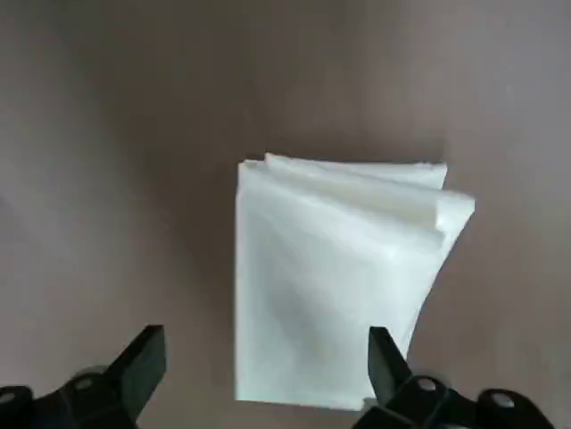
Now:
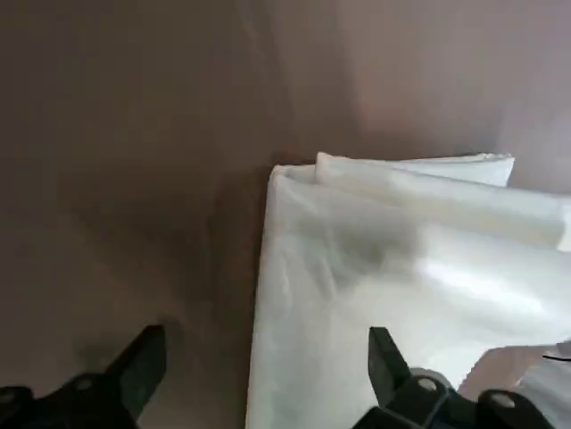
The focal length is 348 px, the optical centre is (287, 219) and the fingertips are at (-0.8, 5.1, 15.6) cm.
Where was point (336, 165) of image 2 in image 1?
[277, 162]
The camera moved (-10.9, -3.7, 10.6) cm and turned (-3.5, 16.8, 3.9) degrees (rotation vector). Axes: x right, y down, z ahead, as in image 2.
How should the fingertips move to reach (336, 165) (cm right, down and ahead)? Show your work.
Match in image 1: (277, 162)
Lens distortion: small
Corrected for the turn = (277, 162) rotated by (3.5, -16.8, -3.9) degrees = (165, 140)
Shift in x = 165 - 336 = -171 px
Pixels from centre = 165 - 287 = -122 px
Depth = (focal length × move right - pixels from centre × move ahead) / shift = (348 × (-10.9) - (-122) × 10.6) / (-171) = (-3793.2 - (-1293.2)) / (-171) = -2500 / (-171) = 14.6 cm
Right of the camera = (x - centre x) × depth / focal length = (336 - 287) × 14.6 / 348 = 2.1 cm
Down from the camera = (y - centre y) × depth / focal length = (165 - 219) × 14.6 / 348 = -2.3 cm
Offset = (right, down, depth) - fingertips = (2.1, -2.3, 14.6) - (-0.8, 5.1, 15.6) = (2.9, -7.4, -1.0) cm
Would closing now pinch that exact spot? no
